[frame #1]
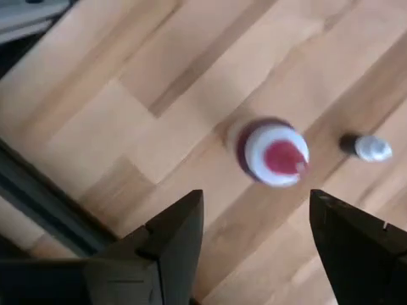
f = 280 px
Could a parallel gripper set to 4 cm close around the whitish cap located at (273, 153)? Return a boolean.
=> True
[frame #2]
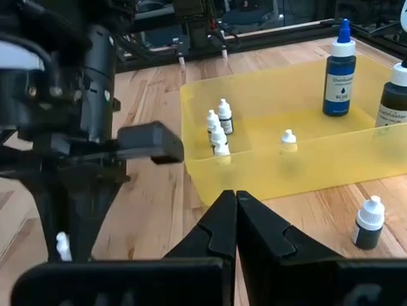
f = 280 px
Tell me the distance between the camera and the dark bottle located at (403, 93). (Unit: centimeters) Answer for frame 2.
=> 25.2 cm.
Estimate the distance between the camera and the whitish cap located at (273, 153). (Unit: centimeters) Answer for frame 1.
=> 12.1 cm.
